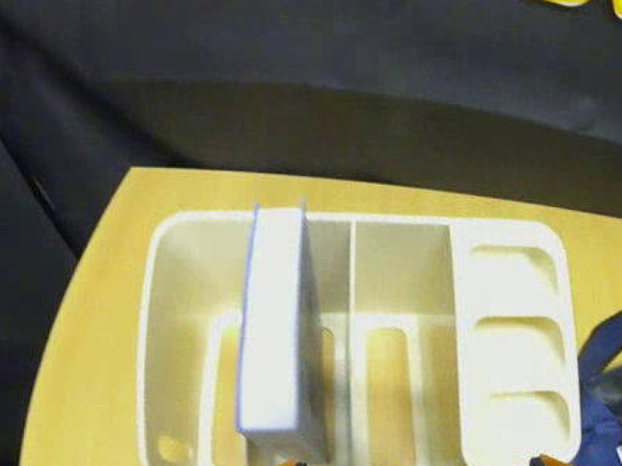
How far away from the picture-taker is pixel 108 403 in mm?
437

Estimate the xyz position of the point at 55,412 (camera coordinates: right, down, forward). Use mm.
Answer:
(-322, 218, 428)

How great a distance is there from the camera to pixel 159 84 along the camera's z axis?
535mm

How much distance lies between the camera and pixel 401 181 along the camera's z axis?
0.626 m

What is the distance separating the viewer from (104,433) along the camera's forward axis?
414mm

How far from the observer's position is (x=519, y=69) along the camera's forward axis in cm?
41.5

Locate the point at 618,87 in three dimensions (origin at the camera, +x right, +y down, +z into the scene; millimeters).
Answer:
(331, -205, 393)

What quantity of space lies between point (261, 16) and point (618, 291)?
2.005ft

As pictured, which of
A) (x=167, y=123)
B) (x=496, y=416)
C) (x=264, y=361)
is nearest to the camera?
(x=264, y=361)

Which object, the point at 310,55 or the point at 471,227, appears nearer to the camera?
the point at 471,227

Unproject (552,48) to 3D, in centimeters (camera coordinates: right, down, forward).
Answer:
(23.4, -23.1, 37.9)

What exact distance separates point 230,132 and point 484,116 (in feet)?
1.099

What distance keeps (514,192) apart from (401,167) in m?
0.173

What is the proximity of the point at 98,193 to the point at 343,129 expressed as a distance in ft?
1.668

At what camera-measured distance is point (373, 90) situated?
1.614 ft

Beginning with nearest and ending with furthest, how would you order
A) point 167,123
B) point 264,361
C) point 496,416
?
1. point 264,361
2. point 496,416
3. point 167,123

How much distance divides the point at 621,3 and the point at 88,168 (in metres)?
0.808

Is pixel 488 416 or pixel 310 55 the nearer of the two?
pixel 488 416

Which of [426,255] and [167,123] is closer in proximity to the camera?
[426,255]

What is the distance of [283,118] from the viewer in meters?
0.560

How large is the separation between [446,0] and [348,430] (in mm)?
505

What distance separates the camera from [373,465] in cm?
39.1

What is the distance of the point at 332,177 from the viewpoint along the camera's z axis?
650mm
